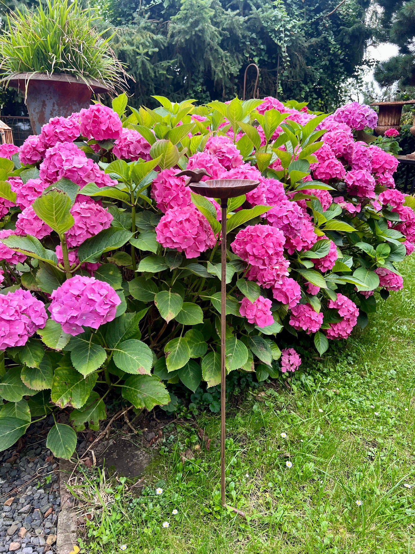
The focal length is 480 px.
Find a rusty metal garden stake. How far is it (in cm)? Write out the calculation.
Pixel: (220, 195)
Edge pixels: (218, 181), (229, 508)
Apparent size = √((229 - 218)² + (508 - 181)²) = 327 px
Real size ≈ 87.4 cm
Distance from the camera = focal length · real size / apparent size = 480 · 87.4 / 327 = 128.3 cm
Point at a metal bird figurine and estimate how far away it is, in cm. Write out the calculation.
Pixel: (194, 175)
Edge pixels: (174, 175), (211, 175)
Apparent size = 211 - 174 = 37 px
Real size ≈ 9.9 cm
Distance from the camera = focal length · real size / apparent size = 480 · 9.9 / 37 = 128.4 cm
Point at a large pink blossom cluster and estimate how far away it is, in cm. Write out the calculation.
Pixel: (72, 166)
Edge pixels: (44, 158), (115, 182)
Apparent size = √((115 - 44)² + (182 - 158)²) = 75 px
Real size ≈ 25.2 cm
Distance from the camera = focal length · real size / apparent size = 480 · 25.2 / 75 = 161.3 cm
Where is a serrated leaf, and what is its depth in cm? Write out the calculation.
Pixel: (145, 391)
Edge pixels: (123, 386), (169, 398)
Apparent size = √((169 - 123)² + (398 - 386)²) = 48 px
Real size ≈ 16.5 cm
Distance from the camera = focal length · real size / apparent size = 480 · 16.5 / 48 = 165.0 cm
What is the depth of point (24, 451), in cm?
187.2
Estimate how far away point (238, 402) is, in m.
2.172
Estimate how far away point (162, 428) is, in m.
1.961
